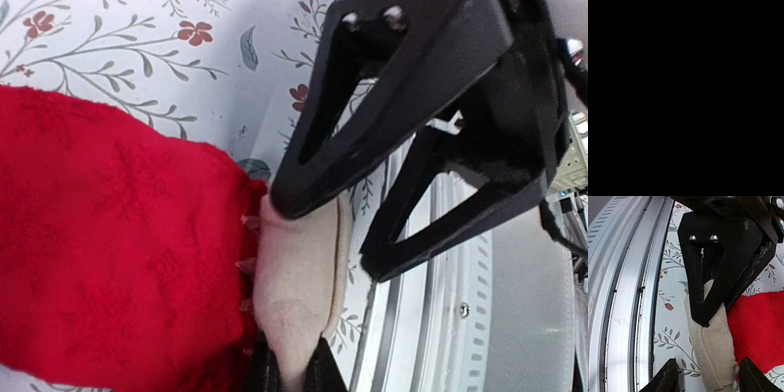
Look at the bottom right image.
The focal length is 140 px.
> Find the gripper displacement, left-right and up-down in the camera view, that aligns it with the metal rail near <629, 298>.
left: 7.6 cm, then up: 3.2 cm
> How far must the jaws travel forward to reach the level of the metal rail near <629, 298>?
4.4 cm
